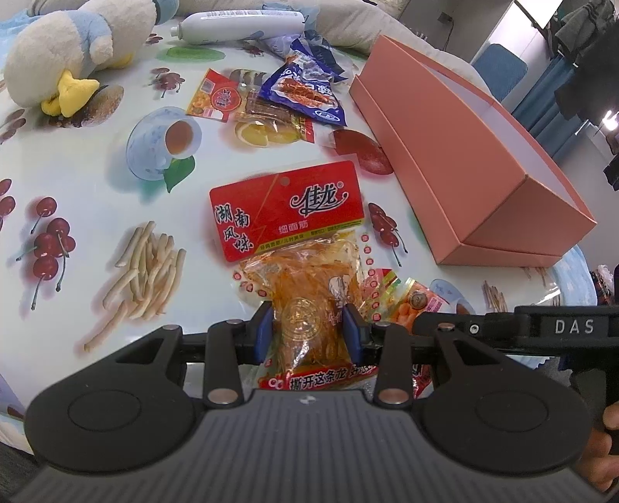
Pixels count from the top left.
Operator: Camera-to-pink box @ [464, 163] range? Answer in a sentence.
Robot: The camera sees the pink box @ [464, 163] at a depth of 22.8cm.
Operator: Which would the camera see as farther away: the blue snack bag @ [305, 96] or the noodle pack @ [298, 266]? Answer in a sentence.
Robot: Of the blue snack bag @ [305, 96] and the noodle pack @ [298, 266], the more remote from the camera is the blue snack bag.
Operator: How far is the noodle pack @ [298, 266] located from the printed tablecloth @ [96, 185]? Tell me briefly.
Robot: Straight-line distance, the noodle pack @ [298, 266] to the printed tablecloth @ [96, 185]: 16.0cm.
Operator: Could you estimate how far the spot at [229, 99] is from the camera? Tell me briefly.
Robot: The spot at [229, 99] is at a depth of 29.3cm.
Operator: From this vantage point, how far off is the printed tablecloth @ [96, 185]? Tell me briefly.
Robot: The printed tablecloth @ [96, 185] is at a depth of 16.9cm.
